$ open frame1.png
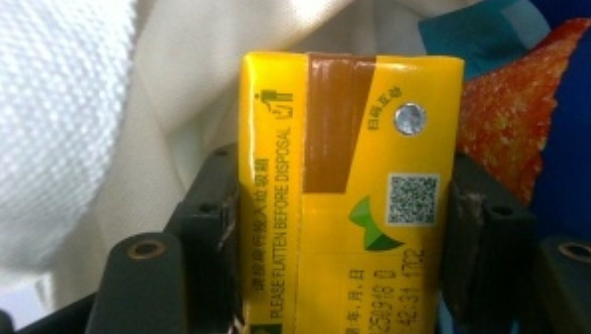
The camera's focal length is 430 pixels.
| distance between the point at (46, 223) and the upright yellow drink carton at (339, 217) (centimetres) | 5 |
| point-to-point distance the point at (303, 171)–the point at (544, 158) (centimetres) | 5 |
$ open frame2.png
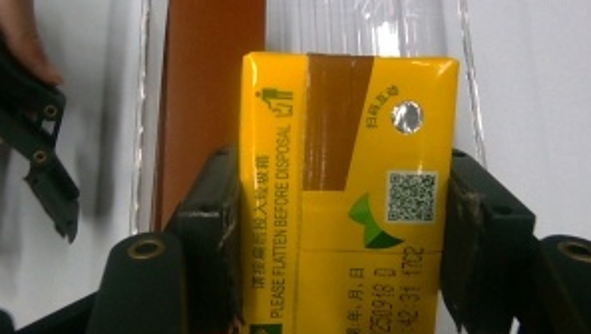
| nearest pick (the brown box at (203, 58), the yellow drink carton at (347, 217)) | yellow drink carton |
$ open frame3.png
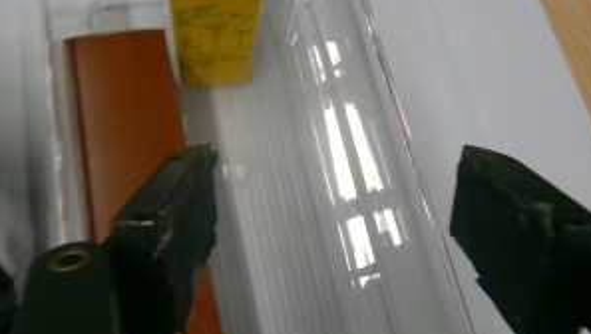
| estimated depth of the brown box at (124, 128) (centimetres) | 19 |
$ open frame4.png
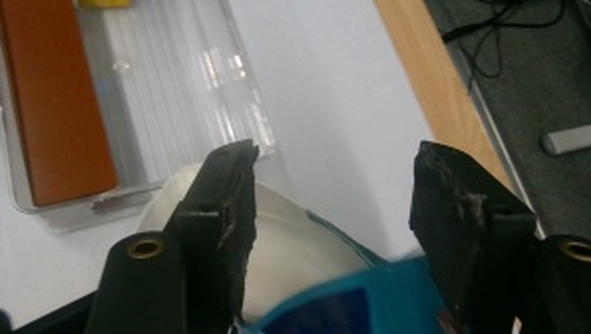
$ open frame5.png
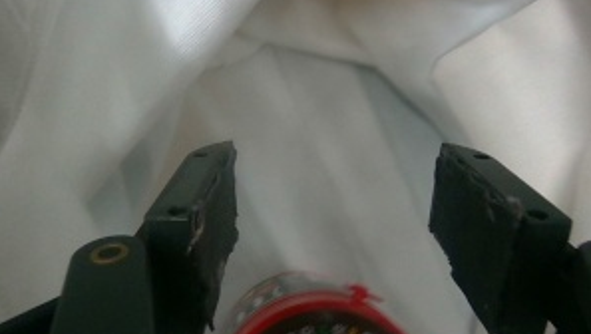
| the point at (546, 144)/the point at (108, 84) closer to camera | point at (108, 84) |
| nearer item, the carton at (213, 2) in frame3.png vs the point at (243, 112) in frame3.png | carton at (213, 2) in frame3.png |
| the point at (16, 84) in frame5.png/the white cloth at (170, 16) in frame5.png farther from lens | white cloth at (170, 16) in frame5.png |
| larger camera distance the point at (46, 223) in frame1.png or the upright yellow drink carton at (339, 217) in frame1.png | upright yellow drink carton at (339, 217) in frame1.png |
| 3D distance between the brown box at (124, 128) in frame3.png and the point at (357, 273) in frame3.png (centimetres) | 15 |
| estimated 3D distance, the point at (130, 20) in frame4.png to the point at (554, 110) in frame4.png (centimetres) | 145 |
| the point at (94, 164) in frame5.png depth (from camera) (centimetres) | 12 |
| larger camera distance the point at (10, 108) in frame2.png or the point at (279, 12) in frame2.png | point at (279, 12) in frame2.png |
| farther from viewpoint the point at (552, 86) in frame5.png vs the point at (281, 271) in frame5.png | point at (281, 271) in frame5.png |
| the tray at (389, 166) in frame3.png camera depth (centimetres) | 28 |
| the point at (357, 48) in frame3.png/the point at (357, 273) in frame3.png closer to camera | point at (357, 273) in frame3.png |
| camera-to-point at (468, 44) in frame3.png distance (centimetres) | 32 |
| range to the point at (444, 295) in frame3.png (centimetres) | 27 |
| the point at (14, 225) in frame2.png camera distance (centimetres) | 23 |
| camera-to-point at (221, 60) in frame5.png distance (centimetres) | 19 |
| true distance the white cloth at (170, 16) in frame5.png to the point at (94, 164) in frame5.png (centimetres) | 5 |
